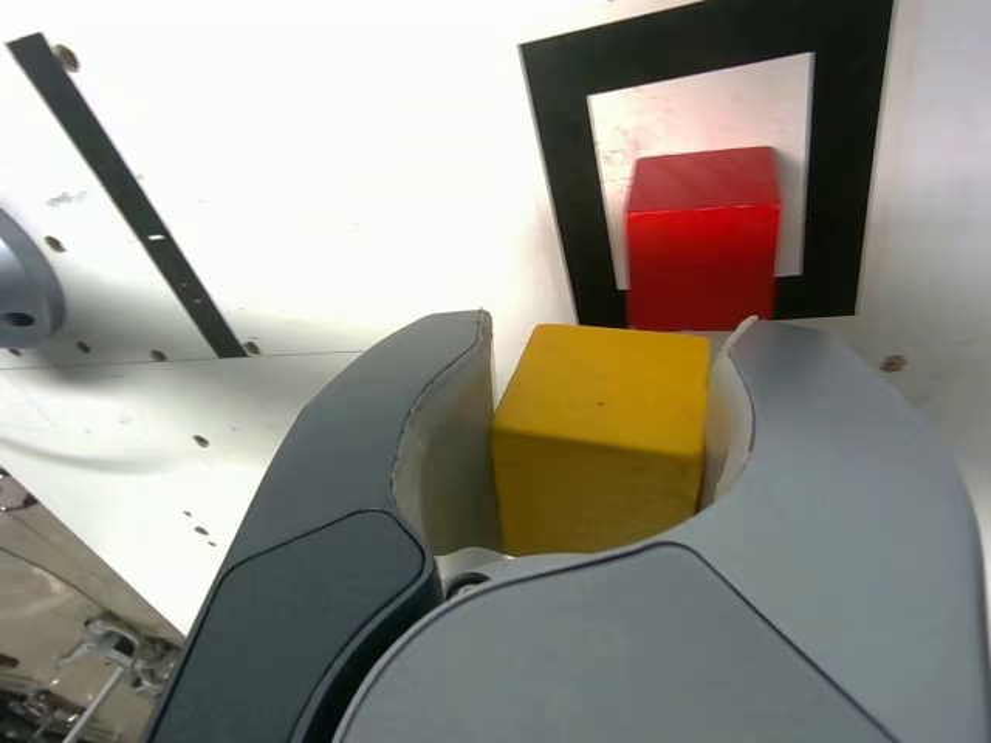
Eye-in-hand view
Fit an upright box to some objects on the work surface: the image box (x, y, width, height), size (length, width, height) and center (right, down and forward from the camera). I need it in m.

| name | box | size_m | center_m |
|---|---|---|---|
| red cube | [626, 147, 154, 184] | [0.040, 0.039, 0.041] | [0.062, -0.041, 0.183] |

